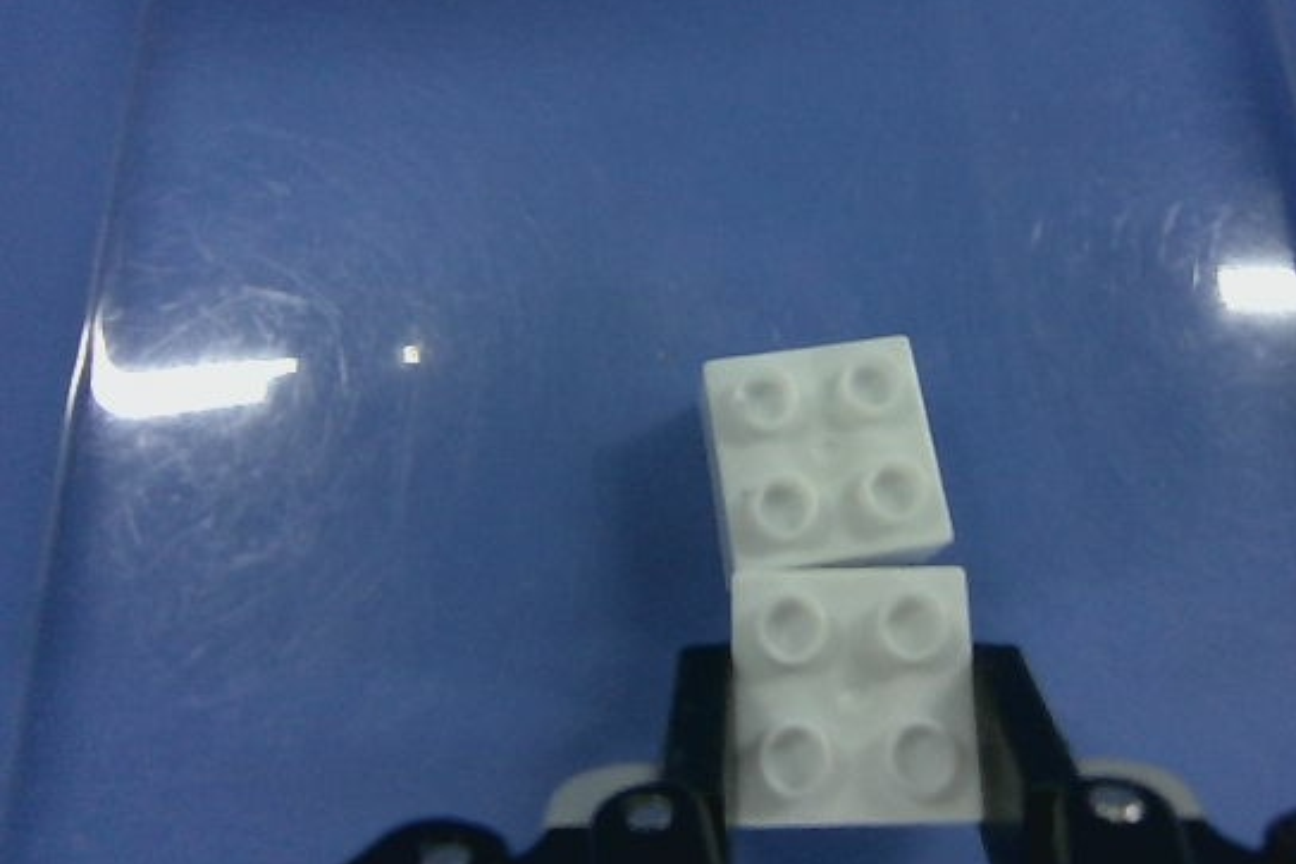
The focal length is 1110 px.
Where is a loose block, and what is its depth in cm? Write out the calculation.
Pixel: (824, 452)
Edge pixels: (715, 470), (932, 442)
Size in the image = √((932 − 715)² + (470 − 442)²) = 219 px
True size ≈ 3.2 cm
Distance from the camera = focal length × true size ÷ size in the image = 1110 × 3.2 ÷ 219 = 16.2 cm
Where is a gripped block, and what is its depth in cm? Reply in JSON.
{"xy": [853, 698], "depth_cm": 14.3}
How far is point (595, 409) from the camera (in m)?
0.183
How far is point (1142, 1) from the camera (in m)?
0.223
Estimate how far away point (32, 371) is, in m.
0.172
